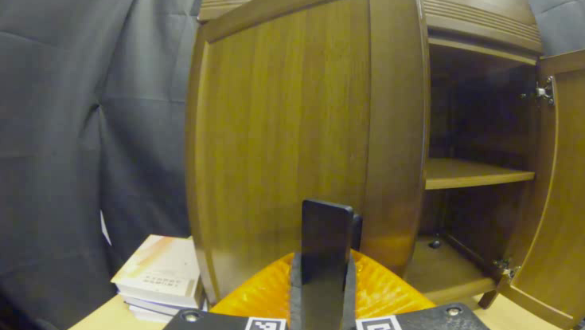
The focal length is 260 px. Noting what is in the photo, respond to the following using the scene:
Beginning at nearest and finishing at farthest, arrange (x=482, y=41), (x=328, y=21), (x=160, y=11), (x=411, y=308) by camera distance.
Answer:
(x=411, y=308) → (x=328, y=21) → (x=482, y=41) → (x=160, y=11)

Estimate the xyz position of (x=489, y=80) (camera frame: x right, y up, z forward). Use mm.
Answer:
(446, 201, 421)

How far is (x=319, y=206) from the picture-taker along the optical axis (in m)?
0.135

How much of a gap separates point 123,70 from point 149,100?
0.196 meters

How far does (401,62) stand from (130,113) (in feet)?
3.235

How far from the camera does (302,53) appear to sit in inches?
7.03

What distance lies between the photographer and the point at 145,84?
32.71 inches

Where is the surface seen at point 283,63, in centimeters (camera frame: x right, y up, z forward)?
(-0.8, 9.1, 18.9)

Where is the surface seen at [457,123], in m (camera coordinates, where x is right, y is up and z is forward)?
(0.454, 0.118, 0.590)

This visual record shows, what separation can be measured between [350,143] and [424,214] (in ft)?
2.165

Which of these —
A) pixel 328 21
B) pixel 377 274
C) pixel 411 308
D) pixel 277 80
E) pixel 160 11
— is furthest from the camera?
pixel 160 11

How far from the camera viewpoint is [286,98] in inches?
7.52

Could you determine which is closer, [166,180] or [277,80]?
[277,80]

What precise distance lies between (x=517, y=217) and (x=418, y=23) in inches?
18.74

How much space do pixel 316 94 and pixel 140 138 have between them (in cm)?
89.6

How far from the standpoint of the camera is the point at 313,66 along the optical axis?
176mm

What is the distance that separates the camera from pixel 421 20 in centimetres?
12.0

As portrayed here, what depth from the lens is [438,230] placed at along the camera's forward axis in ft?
2.250

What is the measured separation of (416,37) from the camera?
0.124 meters

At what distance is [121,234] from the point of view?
2.813 ft

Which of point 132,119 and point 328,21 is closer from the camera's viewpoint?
point 328,21

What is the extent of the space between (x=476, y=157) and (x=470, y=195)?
0.116 m

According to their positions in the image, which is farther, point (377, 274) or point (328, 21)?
point (328, 21)
